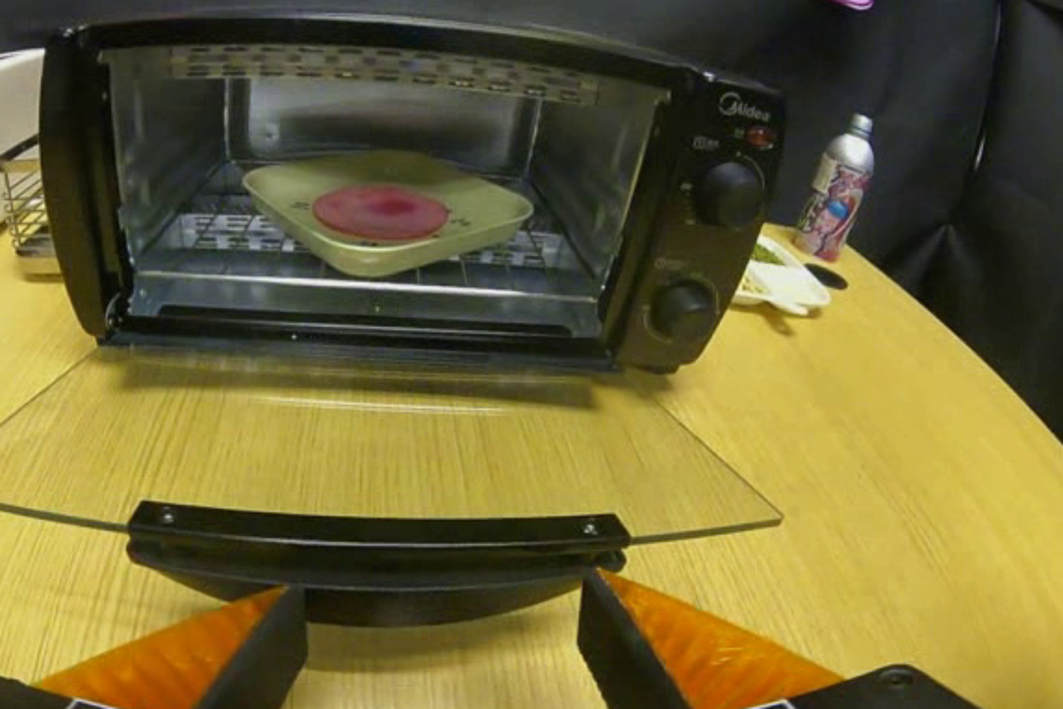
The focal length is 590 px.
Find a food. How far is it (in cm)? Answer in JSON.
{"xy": [362, 210], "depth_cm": 31.8}
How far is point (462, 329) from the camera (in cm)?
28.4
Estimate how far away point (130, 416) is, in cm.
24.4
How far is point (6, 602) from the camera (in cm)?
15.0
